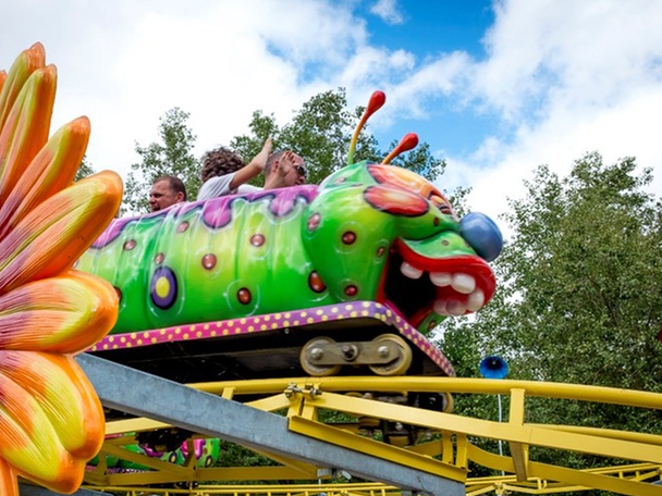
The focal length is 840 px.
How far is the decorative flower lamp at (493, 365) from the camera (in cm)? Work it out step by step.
Edge pixels: (478, 367), (508, 367)
Actual span ~ 18.6 cm
Apparent span = 508 - 478 = 30 px
Distance = focal length * actual span / apparent span = 840 * 18.6 / 30 = 520.8 cm
